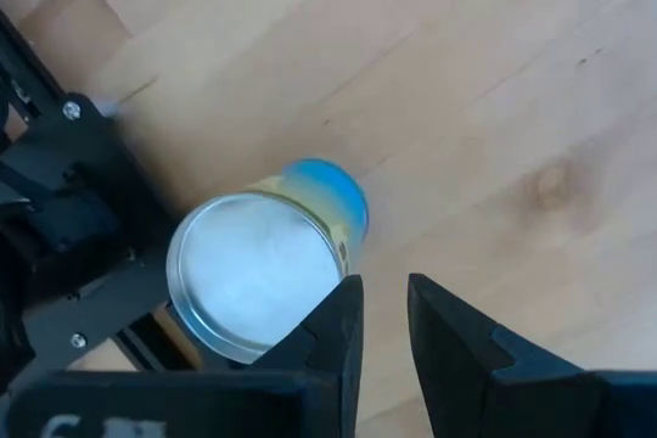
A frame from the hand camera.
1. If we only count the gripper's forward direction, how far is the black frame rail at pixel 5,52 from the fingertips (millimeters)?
Close to 149 mm.
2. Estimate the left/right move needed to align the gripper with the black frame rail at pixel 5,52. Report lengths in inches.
That's 8.2 in left.
